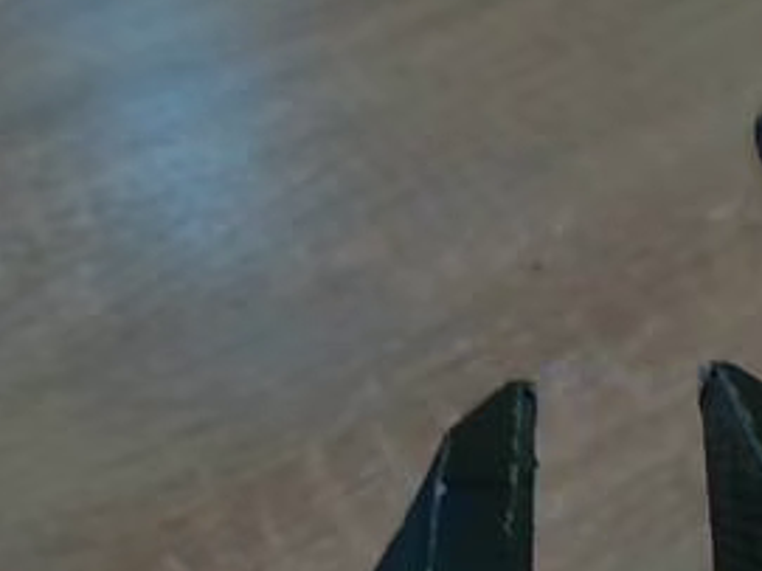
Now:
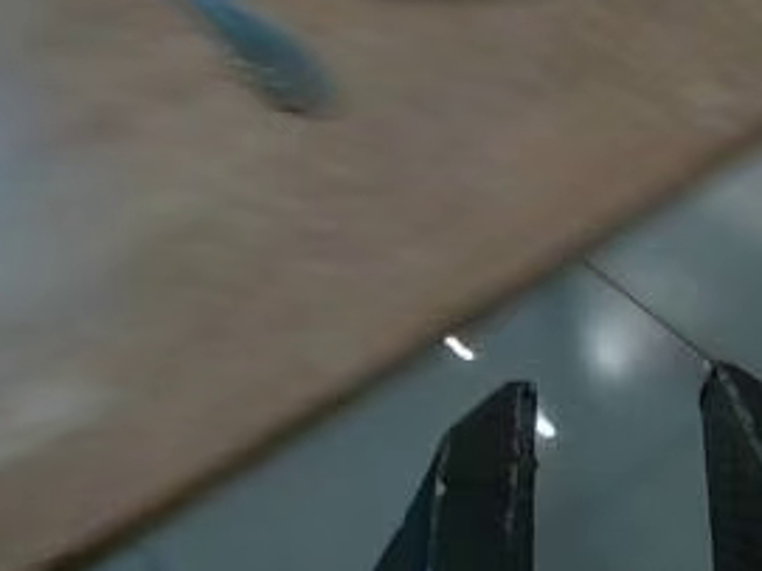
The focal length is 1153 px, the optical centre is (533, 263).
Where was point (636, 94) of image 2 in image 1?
out of view
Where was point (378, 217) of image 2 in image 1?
out of view
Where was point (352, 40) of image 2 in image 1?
out of view
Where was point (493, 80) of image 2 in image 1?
out of view
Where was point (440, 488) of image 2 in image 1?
on the gripper
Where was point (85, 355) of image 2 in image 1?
out of view
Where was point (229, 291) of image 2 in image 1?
out of view
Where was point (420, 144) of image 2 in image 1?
out of view
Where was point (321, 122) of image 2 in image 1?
out of view
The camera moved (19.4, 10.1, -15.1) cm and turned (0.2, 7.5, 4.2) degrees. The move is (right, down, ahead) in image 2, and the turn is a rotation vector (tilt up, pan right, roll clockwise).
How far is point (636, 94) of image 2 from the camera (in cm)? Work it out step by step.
Same point in image 1: out of view, so can't triangulate
Estimated depth: about 33.3 cm
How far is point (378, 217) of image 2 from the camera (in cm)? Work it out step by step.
Same point in image 1: out of view, so can't triangulate
Estimated depth: about 30.5 cm
